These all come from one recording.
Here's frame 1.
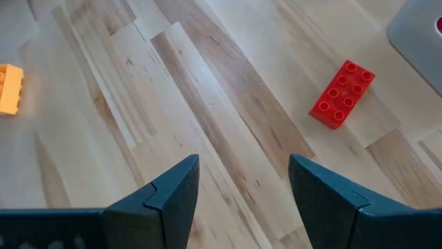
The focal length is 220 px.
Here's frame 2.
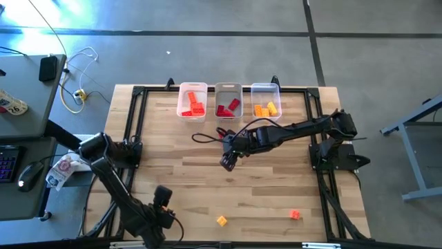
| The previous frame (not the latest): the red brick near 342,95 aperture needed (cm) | 3.2 |
